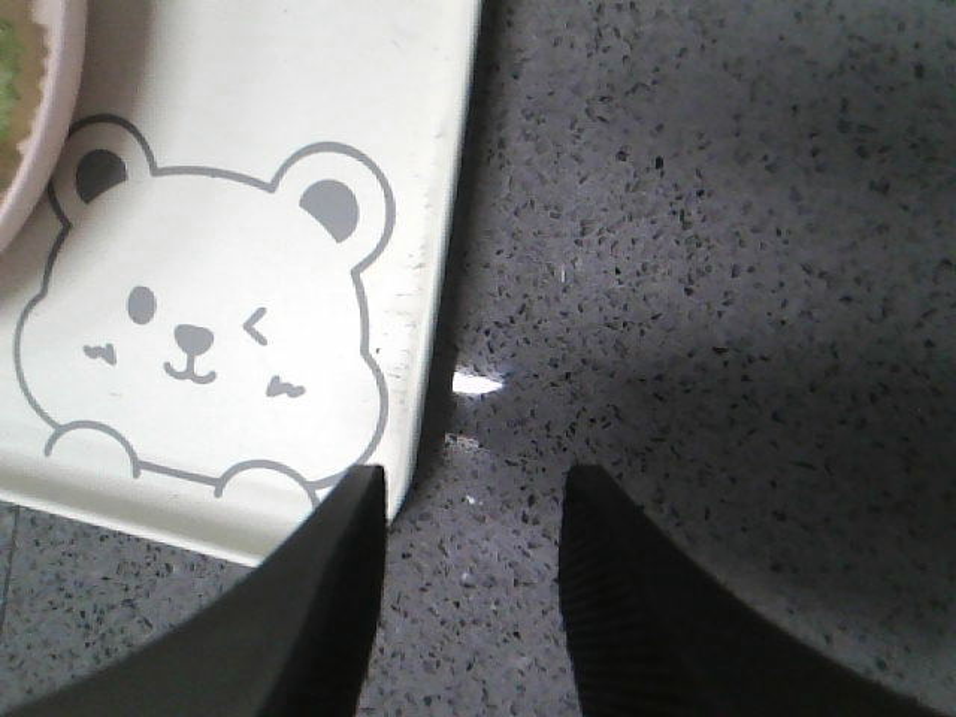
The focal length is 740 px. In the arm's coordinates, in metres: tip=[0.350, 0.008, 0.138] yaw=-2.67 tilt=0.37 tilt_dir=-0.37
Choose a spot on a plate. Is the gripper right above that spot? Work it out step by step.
Plate: pixel (38, 150)
Where the gripper would land: (541, 426)
Error right in the picture ~ -0.122 m
Error up in the picture ~ 0.066 m
Picture right, in the arm's axes = (cos(yaw), sin(yaw)) = (cos(-2.67), sin(-2.67)) = (-0.891, -0.454)
Picture up, in the arm's axes = (-sin(yaw), cos(yaw)) = (0.454, -0.891)
Move = error right * picture right + error up * picture up = -0.122 * (-0.891, -0.454) + 0.066 * (0.454, -0.891) = (0.139, -0.003) m
New position = tip + move = (0.350, 0.008) + (0.139, -0.003) = (0.489, 0.005) m
Length of the move = sqrt(0.139**2 + (-0.003)**2) = 0.139 m
Lined up (within 0.02 m)? 0.139 >= 0.02, so no
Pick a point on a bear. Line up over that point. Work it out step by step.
Bear: pixel (194, 324)
Where the gripper would land: (541, 426)
Error right in the picture ~ -0.096 m
Error up in the picture ~ 0.022 m
Picture right, in the arm's axes = (cos(yaw), sin(yaw)) = (cos(-2.67), sin(-2.67)) = (-0.891, -0.454)
Picture up, in the arm's axes = (-sin(yaw), cos(yaw)) = (0.454, -0.891)
Move = error right * picture right + error up * picture up = -0.096 * (-0.891, -0.454) + 0.022 * (0.454, -0.891) = (0.096, 0.024) m
New position = tip + move = (0.350, 0.008) + (0.096, 0.024) = (0.446, 0.032) m
Length of the move = sqrt(0.096**2 + 0.024**2) = 0.099 m
Lined up already (within 0.02 m)? 0.099 >= 0.02, so no
